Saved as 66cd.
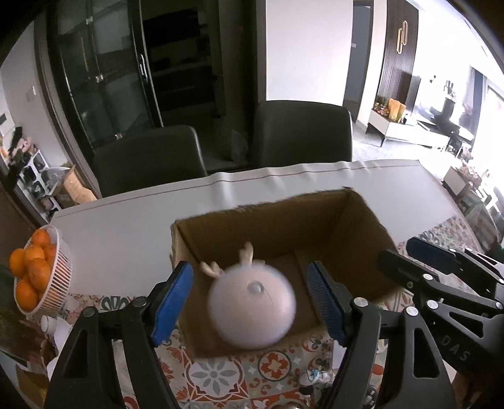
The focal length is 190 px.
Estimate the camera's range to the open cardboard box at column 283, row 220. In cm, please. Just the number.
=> 24.9
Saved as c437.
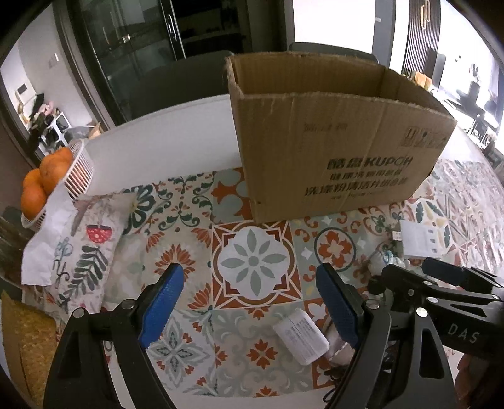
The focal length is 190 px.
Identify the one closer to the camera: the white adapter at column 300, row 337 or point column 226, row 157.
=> white adapter at column 300, row 337
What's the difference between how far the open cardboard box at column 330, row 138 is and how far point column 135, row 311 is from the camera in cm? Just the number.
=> 5.3
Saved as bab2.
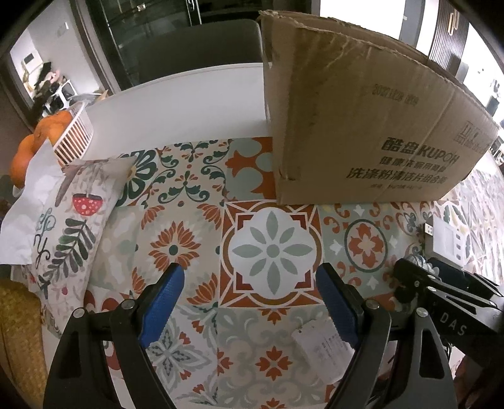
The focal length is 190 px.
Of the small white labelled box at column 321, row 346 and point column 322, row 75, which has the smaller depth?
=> point column 322, row 75
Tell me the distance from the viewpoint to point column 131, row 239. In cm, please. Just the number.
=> 18.0
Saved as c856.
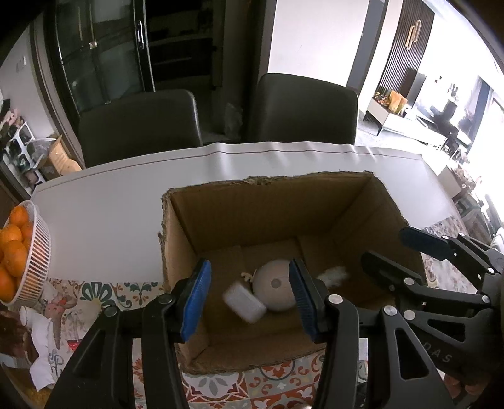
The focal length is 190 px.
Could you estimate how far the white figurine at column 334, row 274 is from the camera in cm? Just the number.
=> 27.2
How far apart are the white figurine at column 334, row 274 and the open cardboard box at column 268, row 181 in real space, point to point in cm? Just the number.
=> 19.5
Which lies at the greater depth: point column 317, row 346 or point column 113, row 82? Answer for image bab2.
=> point column 113, row 82
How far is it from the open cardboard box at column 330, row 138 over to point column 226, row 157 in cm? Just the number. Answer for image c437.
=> 20.5
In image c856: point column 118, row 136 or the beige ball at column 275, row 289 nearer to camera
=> beige ball at column 275, row 289
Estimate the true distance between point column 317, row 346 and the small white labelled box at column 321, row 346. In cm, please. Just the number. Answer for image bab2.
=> 0.3
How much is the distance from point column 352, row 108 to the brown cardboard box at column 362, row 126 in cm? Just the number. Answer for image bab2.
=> 1.5
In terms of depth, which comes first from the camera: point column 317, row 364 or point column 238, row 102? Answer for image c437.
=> point column 238, row 102
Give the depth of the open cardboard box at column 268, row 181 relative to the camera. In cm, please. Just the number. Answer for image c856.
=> 17.4
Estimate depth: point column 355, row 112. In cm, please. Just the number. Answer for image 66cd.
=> 246.0
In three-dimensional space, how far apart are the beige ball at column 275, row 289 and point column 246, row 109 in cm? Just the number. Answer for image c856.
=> 147.5
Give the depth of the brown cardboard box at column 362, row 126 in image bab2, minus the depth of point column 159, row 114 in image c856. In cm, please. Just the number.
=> -29.9
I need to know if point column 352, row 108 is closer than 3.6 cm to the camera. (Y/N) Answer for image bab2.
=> N
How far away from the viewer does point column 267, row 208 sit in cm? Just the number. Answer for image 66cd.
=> 22.2
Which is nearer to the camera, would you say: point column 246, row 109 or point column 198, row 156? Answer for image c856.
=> point column 198, row 156
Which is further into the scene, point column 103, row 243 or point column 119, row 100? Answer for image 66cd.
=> point column 119, row 100
